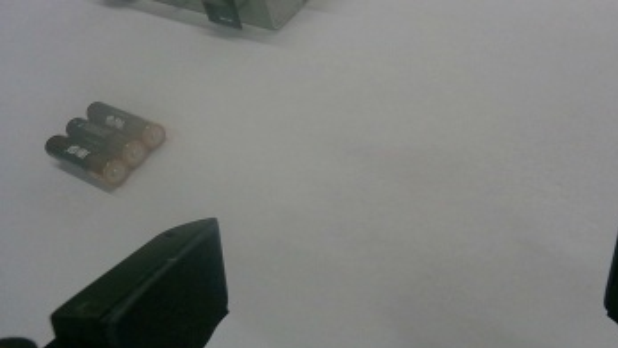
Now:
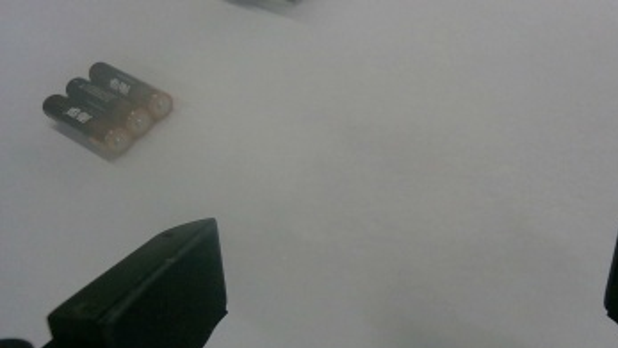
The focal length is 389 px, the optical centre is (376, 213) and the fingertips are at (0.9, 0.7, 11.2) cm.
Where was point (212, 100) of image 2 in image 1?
[203, 127]
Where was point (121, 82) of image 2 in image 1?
[117, 118]
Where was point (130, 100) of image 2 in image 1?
[125, 134]
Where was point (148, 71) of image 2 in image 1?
[141, 105]
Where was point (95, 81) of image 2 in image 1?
[92, 119]
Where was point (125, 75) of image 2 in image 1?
[120, 111]
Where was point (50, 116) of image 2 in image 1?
[53, 156]
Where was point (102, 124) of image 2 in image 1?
[99, 157]
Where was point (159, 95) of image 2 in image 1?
[152, 127]
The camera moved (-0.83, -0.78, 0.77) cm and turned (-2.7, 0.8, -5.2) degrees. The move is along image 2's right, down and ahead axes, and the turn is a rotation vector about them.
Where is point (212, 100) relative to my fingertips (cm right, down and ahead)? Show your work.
Match in image 1: (203, 127)
Lens distortion: small
Corrected for the turn = (203, 127) rotated by (2.7, -0.8, 5.2) degrees = (204, 91)
Shift in y = 91 − 100 = -9 px, too small to triangulate
Depth ≈ 21.5 cm
Right of the camera = (x − centre x) × depth ÷ focal length = (212 − 376) × 21.5 ÷ 389 = -9.1 cm
Down from the camera = (y − centre y) × depth ÷ focal length = (100 − 213) × 21.5 ÷ 389 = -6.2 cm
From the fingertips = (right, down, depth) − fingertips = (-9.1, -6.2, 21.5) − (0.9, 0.7, 11.2) = (-10.0, -6.9, 10.3) cm
If I closed now, would that point be between the fingertips? no
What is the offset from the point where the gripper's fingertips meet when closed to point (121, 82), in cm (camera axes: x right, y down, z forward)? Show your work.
Match in image 1: (117, 118)
Lens distortion: small
Corrected for the turn = (117, 118) rotated by (2.7, -0.8, 5.2) degrees = (116, 73)
Shift in y = 73 − 82 = -9 px, too small to triangulate
Depth ≈ 20.4 cm
Right of the camera = (x − centre x) × depth ÷ focal length = (121 − 376) × 20.4 ÷ 389 = -13.4 cm
Down from the camera = (y − centre y) × depth ÷ focal length = (82 − 213) × 20.4 ÷ 389 = -6.9 cm
From the fingertips = (right, down, depth) − fingertips = (-13.4, -6.9, 20.4) − (0.9, 0.7, 11.2) = (-14.3, -7.6, 9.2) cm
If I closed now, would that point be between the fingertips? no
